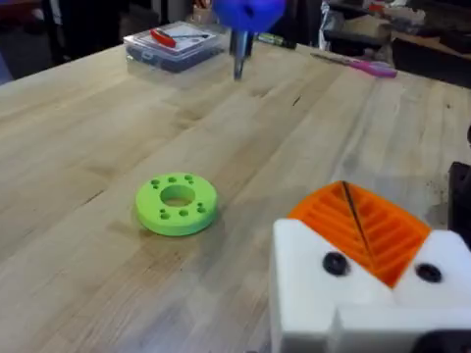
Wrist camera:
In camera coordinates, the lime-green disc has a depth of 41.4 centimeters.
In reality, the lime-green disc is 8.4 centimeters wide.
